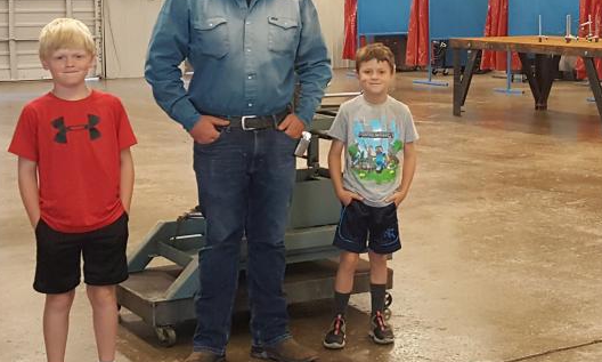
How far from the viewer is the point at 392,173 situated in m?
4.01

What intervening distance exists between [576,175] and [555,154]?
102 centimetres

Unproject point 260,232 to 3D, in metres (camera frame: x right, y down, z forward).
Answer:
(-0.14, 0.17, 3.80)

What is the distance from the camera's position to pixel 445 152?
895 centimetres

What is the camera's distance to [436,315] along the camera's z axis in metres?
4.46

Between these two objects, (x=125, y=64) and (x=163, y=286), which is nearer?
(x=163, y=286)

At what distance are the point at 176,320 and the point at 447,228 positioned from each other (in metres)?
2.36

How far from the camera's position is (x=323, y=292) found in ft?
14.5

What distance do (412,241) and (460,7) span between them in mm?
10674

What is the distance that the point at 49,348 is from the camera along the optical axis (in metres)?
3.50

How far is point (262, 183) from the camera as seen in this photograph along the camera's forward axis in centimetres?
373

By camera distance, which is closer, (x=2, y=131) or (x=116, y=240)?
(x=116, y=240)

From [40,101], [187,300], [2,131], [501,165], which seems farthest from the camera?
[2,131]

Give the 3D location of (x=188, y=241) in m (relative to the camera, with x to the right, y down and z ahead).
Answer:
(-0.46, 0.25, 4.68)

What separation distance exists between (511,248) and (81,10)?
12503mm

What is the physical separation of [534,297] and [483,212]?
1.86 meters

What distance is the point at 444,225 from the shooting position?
6184 millimetres

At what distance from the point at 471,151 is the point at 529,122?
2.16 meters

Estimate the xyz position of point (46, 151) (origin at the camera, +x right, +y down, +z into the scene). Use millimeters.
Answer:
(-744, -88, 3313)

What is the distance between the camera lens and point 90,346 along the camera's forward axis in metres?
4.12

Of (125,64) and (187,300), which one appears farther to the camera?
(125,64)

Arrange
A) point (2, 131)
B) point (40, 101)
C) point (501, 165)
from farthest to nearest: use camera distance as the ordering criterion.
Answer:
point (2, 131) > point (501, 165) > point (40, 101)

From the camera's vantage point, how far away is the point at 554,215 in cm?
643
